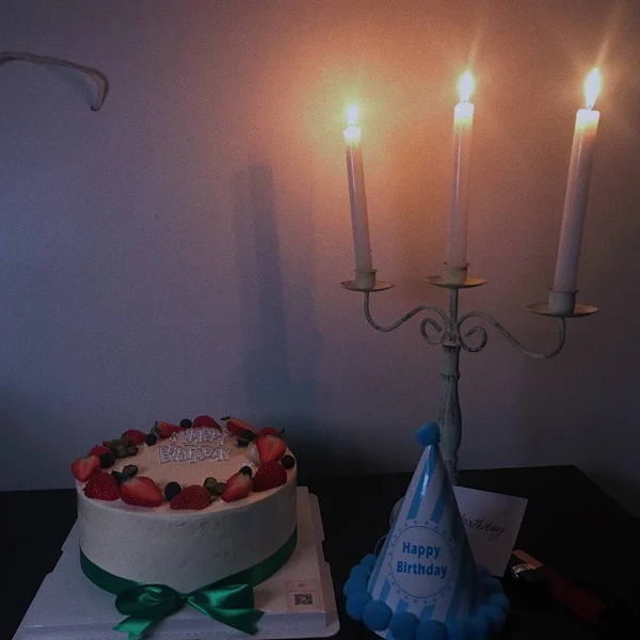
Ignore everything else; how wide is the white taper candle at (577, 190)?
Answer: 0.7 inches
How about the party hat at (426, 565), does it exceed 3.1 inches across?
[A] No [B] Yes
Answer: B
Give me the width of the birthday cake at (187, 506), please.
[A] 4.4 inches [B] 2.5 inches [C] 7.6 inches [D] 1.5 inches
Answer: C
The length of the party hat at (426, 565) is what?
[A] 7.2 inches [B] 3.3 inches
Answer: A
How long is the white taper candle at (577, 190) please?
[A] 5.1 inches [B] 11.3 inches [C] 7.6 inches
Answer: C
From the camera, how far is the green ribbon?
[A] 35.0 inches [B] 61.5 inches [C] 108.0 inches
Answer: A
